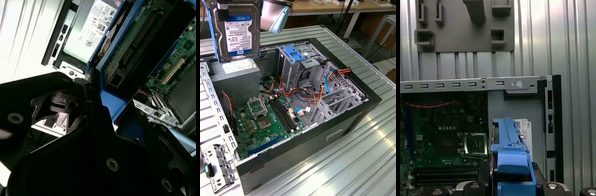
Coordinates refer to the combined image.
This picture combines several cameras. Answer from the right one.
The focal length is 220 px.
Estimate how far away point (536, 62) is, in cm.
47.1
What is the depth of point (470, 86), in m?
0.298
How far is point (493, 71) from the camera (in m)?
0.472
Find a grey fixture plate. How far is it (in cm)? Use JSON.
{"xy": [464, 1], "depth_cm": 33.0}
